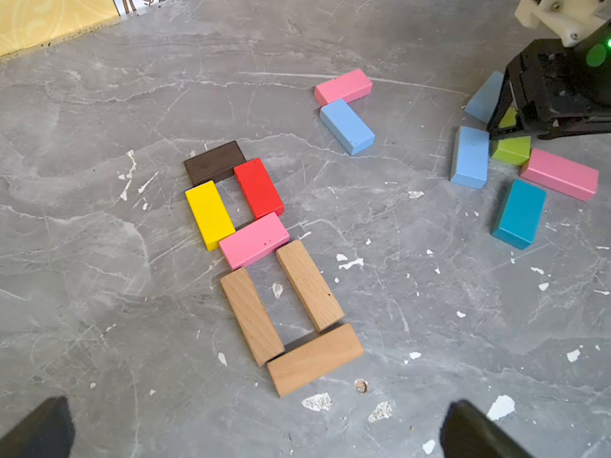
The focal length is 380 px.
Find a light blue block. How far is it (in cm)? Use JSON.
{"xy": [343, 121], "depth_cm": 41.0}
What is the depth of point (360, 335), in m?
0.318
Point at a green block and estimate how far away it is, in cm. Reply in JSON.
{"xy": [510, 149], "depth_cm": 37.9}
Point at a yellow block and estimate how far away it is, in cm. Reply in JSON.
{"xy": [206, 204], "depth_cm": 36.9}
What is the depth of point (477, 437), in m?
0.082
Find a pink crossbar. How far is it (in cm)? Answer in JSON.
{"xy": [548, 170], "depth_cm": 36.7}
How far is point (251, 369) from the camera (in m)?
0.309
